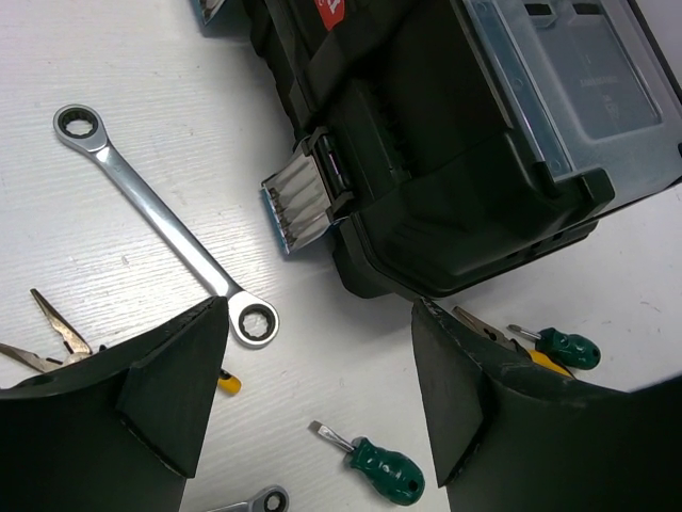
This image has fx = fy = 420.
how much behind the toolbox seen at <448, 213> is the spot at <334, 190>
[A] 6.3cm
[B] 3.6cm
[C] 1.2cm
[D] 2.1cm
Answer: A
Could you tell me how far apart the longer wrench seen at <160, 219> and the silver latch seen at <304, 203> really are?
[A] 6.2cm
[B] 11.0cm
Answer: B
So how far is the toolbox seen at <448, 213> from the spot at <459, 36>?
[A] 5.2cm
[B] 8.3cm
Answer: B
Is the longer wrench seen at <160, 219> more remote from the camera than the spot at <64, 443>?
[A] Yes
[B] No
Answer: A
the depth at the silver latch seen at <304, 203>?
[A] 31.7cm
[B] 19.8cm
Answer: A
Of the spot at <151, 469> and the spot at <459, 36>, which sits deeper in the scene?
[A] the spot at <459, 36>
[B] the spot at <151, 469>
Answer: A
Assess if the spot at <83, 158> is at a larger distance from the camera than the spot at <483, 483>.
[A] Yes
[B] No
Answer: A
